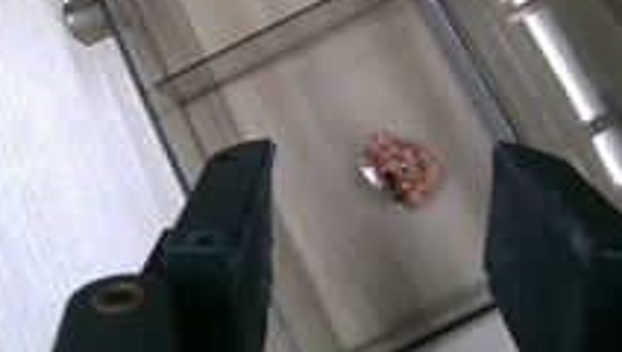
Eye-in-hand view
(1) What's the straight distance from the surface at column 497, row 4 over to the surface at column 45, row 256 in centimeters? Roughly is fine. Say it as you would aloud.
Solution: Thirteen centimetres
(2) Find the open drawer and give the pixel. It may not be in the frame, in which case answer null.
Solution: column 286, row 48
